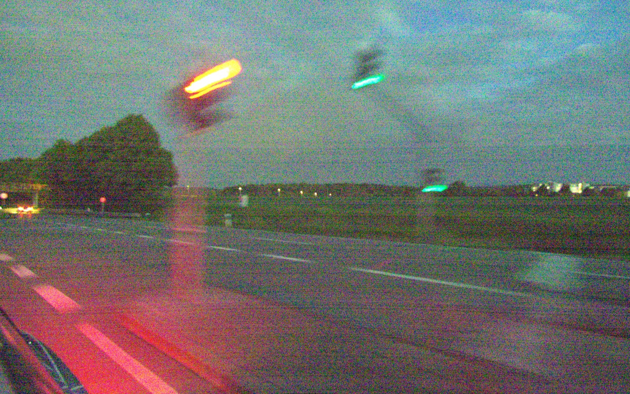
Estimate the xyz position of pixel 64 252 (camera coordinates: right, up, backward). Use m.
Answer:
(-7.12, -1.59, -9.49)

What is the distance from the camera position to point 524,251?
41.5 feet

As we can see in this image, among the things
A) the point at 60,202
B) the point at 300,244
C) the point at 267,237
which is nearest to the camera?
the point at 300,244

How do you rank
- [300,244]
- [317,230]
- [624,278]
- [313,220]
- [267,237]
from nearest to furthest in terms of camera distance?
[624,278]
[300,244]
[267,237]
[317,230]
[313,220]

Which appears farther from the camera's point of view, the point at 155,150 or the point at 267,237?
the point at 155,150

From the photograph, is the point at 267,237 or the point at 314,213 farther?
the point at 314,213

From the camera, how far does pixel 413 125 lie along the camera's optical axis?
14633 millimetres

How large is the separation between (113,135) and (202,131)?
46119 millimetres

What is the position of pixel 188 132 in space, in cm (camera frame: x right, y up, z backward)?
(-164, 83, -441)

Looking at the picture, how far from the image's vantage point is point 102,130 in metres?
45.7

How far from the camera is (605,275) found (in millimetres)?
7263

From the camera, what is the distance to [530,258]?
9.88 metres

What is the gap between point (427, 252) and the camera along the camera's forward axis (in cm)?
1107

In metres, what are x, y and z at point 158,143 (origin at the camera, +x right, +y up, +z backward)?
(-22.06, 7.42, -47.62)

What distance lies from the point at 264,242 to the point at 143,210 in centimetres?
3464

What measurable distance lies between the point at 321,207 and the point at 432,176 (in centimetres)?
1627

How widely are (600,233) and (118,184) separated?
1725 inches

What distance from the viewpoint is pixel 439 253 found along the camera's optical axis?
10642 mm

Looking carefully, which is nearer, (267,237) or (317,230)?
(267,237)

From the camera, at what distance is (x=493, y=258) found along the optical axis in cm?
970

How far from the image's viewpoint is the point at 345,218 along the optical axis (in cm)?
2262

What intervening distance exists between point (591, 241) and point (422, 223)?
6693 millimetres

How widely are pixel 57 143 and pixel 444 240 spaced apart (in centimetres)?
8459
